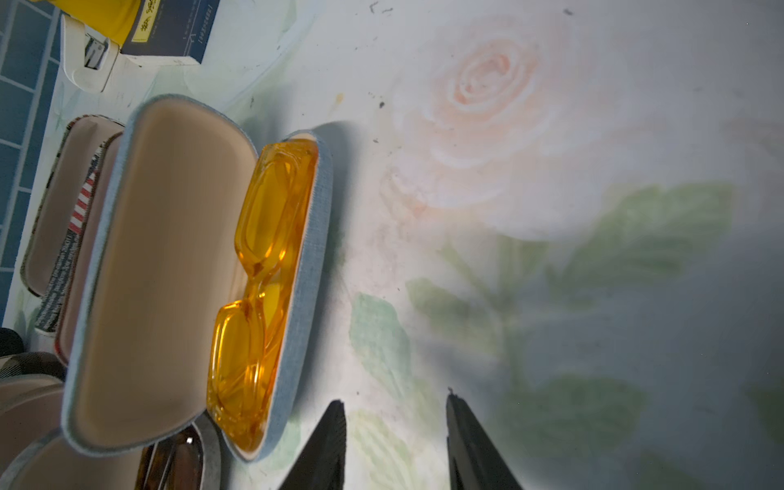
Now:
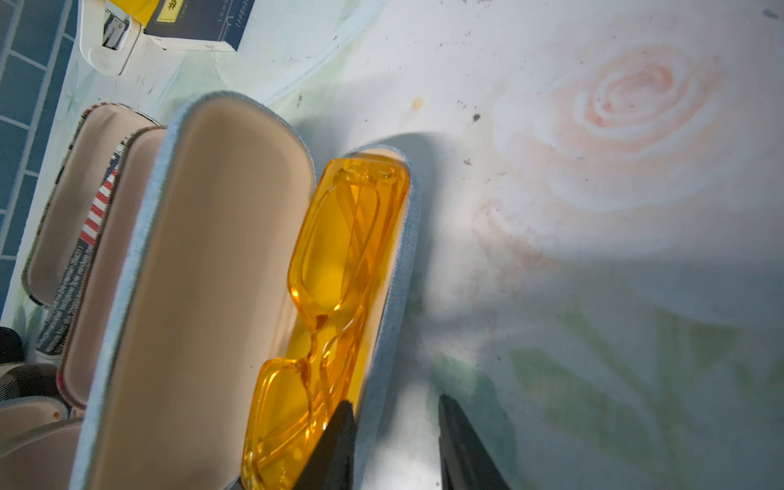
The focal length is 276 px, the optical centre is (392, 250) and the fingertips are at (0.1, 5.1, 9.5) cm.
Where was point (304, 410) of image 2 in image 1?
[246, 336]
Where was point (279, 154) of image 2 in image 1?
[225, 144]
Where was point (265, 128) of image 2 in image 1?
[209, 123]
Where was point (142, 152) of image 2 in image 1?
[117, 151]
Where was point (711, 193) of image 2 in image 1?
[533, 146]
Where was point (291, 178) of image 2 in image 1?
[238, 163]
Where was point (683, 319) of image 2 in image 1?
[515, 240]
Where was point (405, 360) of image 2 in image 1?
[333, 301]
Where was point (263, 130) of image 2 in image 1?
[208, 124]
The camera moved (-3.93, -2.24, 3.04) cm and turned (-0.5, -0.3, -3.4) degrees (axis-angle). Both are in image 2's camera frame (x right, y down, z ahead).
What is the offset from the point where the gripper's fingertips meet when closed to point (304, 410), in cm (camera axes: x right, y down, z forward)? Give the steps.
Match in image 1: (246, 336)
Lens distortion: small
Without the rotation = (246, 336) rotated by (0.5, 0.3, 3.4) degrees = (243, 324)
Parallax in y = 324 - 410 = -86 px
Pixels from centre = 324 - 250 = 74 px
Depth = (focal length × move down - pixels from centre × move ahead) / parallax = (276 × (-2.24) - 74 × 3.04) / (-86) = (-618.24 - 224.96) / (-86) = -843.2 / (-86) = 9.8 cm
Right of the camera ≈ -3.1 cm
Down from the camera ≈ 5.3 cm
Offset = (right, down, depth) - fingertips = (-3.1, 5.3, 9.8) - (0.1, 5.1, 9.5) = (-3.2, 0.2, 0.3) cm
Would the fingertips close on that exact spot? maybe
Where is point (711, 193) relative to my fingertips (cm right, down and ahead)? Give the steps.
Match in image 1: (533, 146)
Lens distortion: small
Without the rotation = (533, 146) rotated by (0.5, 0.3, 3.4) degrees = (541, 152)
Parallax in x = 541 - 711 = -170 px
Pixels from centre = 541 - 392 = 149 px
Depth = (focal length × move right - pixels from centre × move ahead) / parallax = (276 × (-3.93) - 149 × 3.04) / (-170) = (-1084.68 - 452.96) / (-170) = -1537.64 / (-170) = 9.0 cm
Right of the camera = (x - centre x) × depth / focal length = (711 - 392) × 9.0 / 276 = 10.4 cm
Down from the camera = (y - centre y) × depth / focal length = (193 - 250) × 9.0 / 276 = -1.9 cm
Offset = (right, down, depth) - fingertips = (10.4, -1.9, 9.0) - (0.1, 5.1, 9.5) = (10.3, -7.0, -0.5) cm
Would the fingertips close on that exact spot? no
